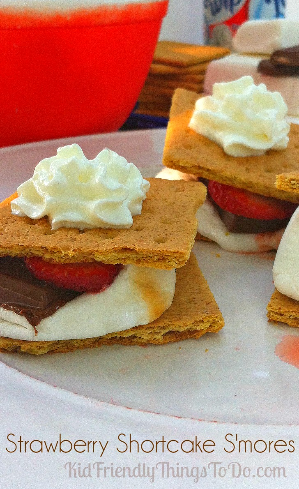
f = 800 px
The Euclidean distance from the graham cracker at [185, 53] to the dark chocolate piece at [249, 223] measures 8.1 in.
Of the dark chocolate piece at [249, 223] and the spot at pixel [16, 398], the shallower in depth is the spot at pixel [16, 398].
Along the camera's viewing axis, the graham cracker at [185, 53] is 19.6 in out.
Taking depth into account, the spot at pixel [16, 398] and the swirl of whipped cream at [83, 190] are 3.0 in apart.
